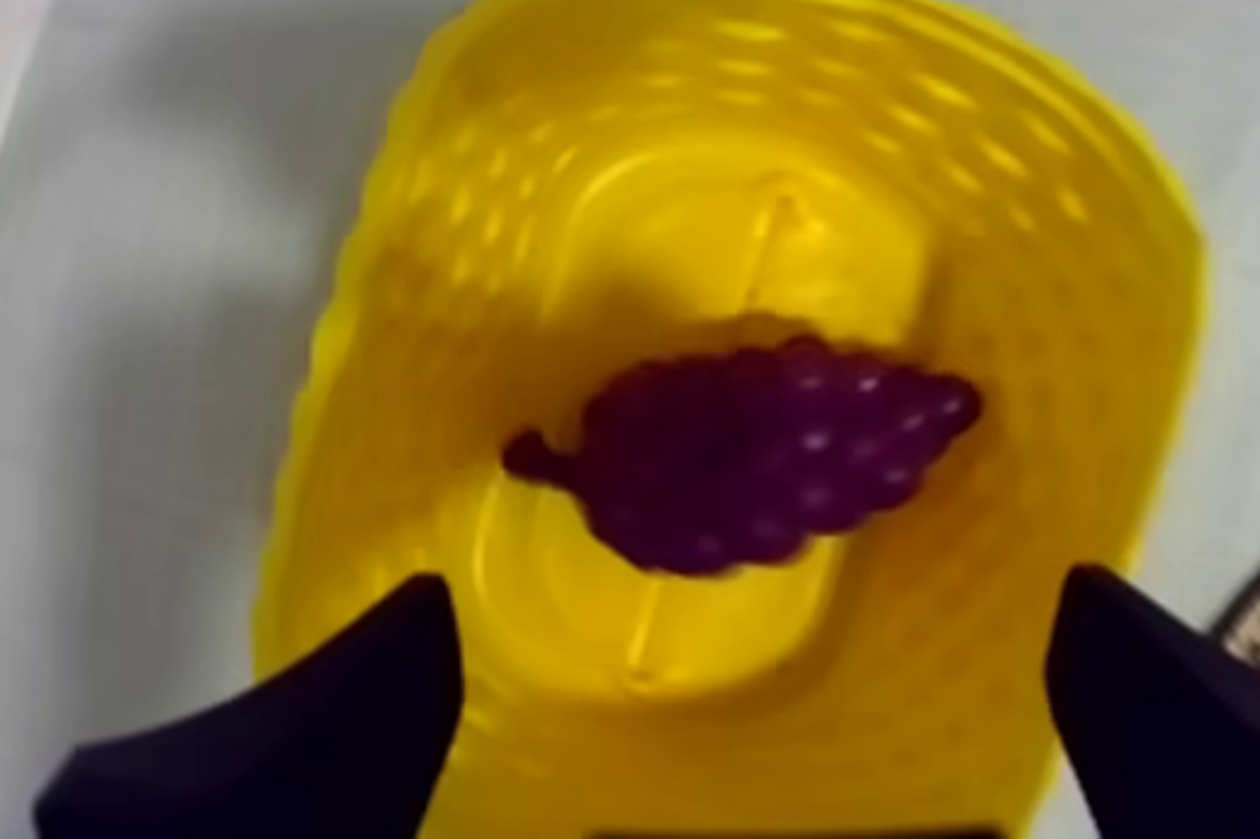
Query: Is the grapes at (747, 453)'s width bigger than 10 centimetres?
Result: No.
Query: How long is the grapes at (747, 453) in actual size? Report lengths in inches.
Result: I make the grapes at (747, 453) about 5.1 inches.
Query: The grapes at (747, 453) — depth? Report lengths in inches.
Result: Close to 10.1 inches.
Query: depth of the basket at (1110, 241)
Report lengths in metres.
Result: The depth is 0.228 metres.
